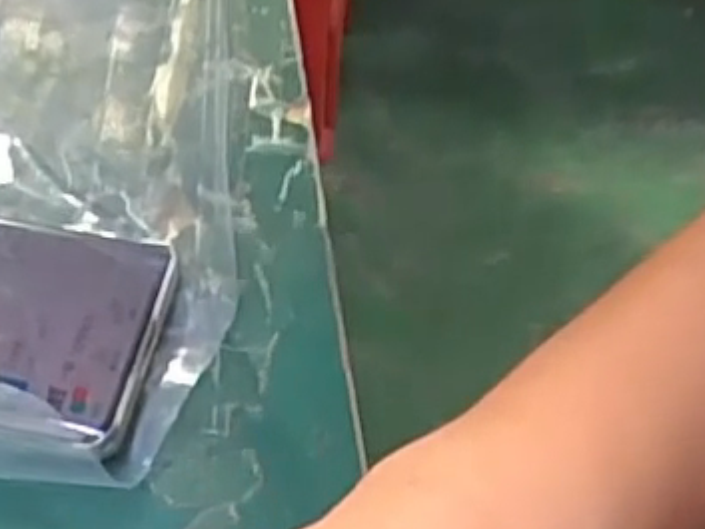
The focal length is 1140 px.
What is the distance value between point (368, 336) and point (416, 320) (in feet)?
0.28

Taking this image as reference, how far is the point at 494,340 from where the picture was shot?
3.939 feet

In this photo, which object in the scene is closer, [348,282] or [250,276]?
[250,276]

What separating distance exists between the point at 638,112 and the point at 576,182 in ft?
0.73

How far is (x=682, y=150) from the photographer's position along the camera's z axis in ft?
5.11

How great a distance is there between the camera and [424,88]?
161.4 cm

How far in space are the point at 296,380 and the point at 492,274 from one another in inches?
40.99

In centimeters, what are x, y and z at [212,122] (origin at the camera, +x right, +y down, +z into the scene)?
(-4.7, -4.7, 38.3)

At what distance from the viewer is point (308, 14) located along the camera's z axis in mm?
1359

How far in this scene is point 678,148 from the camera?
1566mm

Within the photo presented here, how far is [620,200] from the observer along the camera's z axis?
4.816 ft

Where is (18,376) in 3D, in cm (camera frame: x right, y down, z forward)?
(-8.6, 2.9, 28.8)

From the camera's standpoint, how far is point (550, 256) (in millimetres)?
1355

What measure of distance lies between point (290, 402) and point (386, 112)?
50.11 inches

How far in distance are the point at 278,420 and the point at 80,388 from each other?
0.05 meters

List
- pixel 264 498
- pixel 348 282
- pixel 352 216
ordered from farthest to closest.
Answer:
pixel 352 216
pixel 348 282
pixel 264 498

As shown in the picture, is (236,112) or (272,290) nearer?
(272,290)

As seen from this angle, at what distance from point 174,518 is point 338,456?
0.04m

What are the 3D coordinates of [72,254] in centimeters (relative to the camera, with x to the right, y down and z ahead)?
(-8.0, -0.3, 32.4)

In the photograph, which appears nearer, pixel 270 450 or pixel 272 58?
pixel 270 450

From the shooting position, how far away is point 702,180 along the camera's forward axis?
148.8 cm

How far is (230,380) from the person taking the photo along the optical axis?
0.31 m

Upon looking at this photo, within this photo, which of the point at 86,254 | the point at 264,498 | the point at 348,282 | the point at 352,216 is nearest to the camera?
the point at 264,498
